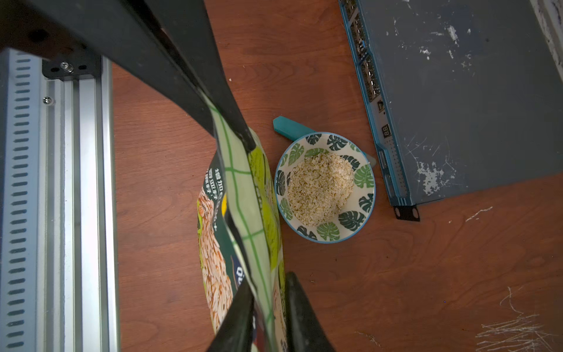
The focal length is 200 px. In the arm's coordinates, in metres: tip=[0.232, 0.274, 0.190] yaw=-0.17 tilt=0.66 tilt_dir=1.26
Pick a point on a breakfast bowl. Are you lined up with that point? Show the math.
Breakfast bowl: pixel (362, 176)
Going straight down, the gripper lands at: (273, 285)
Offset right in the image ≈ 0.131 m
Offset up in the image ≈ 0.076 m
Image right, in the arm's axes = (cos(yaw), sin(yaw)) = (cos(-0.17), sin(-0.17)) = (0.986, -0.169)
Image up, in the arm's axes = (-sin(yaw), cos(yaw)) = (0.169, 0.986)
Move = offset right × image right + offset up × image up = 0.131 × (0.986, -0.169) + 0.076 × (0.169, 0.986) = (0.142, 0.053) m
Goal = tip + move = (0.232, 0.274) + (0.142, 0.053) = (0.374, 0.327) m
Distance to move = √(0.142² + 0.053²) = 0.152 m
Lined up (within 0.02 m)? 0.152 ≥ 0.02, so no
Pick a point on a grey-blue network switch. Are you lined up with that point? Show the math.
Grey-blue network switch: pixel (472, 91)
Going straight down, the gripper lands at: (273, 285)
Offset right in the image ≈ 0.305 m
Offset up in the image ≈ 0.195 m
Image right, in the arm's axes = (cos(yaw), sin(yaw)) = (cos(-0.17), sin(-0.17)) = (0.986, -0.169)
Image up, in the arm's axes = (-sin(yaw), cos(yaw)) = (0.169, 0.986)
Move = offset right × image right + offset up × image up = 0.305 × (0.986, -0.169) + 0.195 × (0.169, 0.986) = (0.334, 0.141) m
Goal = tip + move = (0.232, 0.274) + (0.334, 0.141) = (0.566, 0.415) m
Distance to move = √(0.334² + 0.141²) = 0.363 m
Lined up (within 0.02 m)? 0.363 ≥ 0.02, so no
